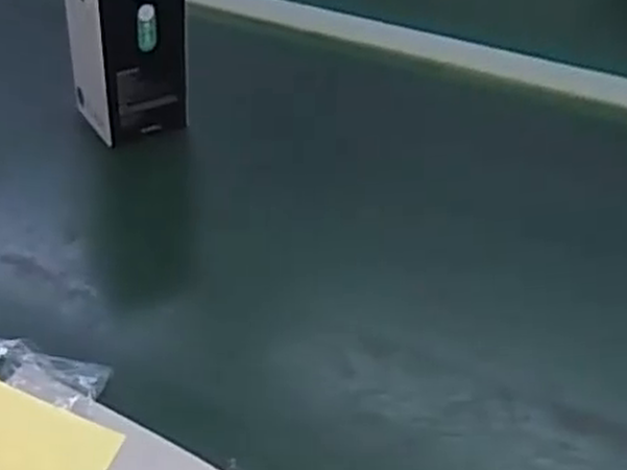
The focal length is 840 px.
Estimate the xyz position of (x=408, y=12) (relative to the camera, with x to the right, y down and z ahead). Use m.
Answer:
(0.156, -0.385, 1.551)

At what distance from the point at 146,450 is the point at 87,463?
1.31 inches

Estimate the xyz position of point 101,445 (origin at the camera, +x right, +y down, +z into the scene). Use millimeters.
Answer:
(-116, 116, 442)

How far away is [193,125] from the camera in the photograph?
28.68 inches

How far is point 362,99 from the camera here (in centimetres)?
75.3

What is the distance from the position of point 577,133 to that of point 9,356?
0.556 metres

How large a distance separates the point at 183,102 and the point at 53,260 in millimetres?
199

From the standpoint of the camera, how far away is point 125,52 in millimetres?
657

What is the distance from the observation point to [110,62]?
2.147 ft

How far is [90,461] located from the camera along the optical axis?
0.433m

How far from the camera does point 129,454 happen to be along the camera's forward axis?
0.441m

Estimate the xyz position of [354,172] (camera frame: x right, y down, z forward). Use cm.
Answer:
(3.3, -5.3, 76.4)

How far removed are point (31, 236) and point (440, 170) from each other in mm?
370

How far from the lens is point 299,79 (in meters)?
0.742

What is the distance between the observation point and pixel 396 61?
2.619ft

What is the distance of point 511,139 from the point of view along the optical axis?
0.803 meters
